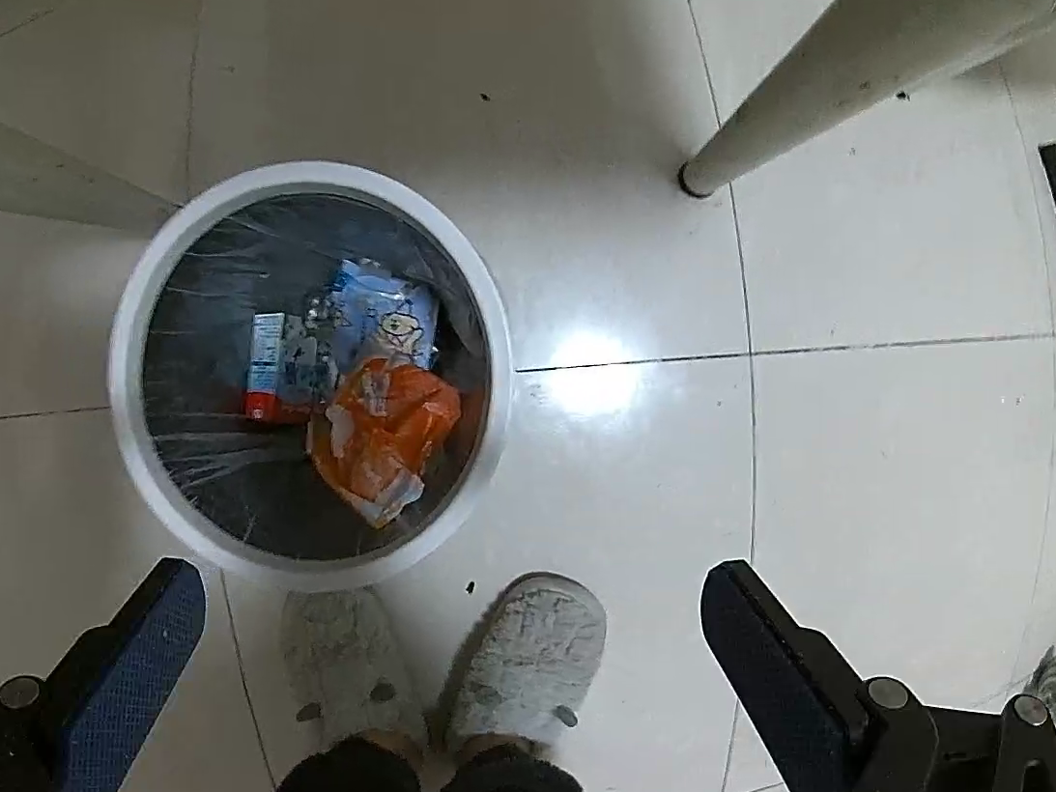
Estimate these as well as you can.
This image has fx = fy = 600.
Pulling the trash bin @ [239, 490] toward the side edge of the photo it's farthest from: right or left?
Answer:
Right.
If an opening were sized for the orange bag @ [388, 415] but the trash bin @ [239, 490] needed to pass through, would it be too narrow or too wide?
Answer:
Too narrow.
